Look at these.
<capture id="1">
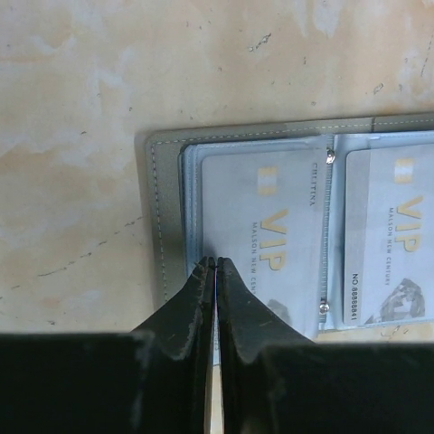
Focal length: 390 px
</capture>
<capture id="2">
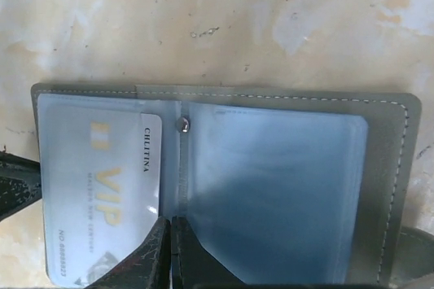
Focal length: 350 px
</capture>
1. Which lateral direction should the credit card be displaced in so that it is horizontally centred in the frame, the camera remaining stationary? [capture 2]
Right.
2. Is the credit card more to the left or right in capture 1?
Right.
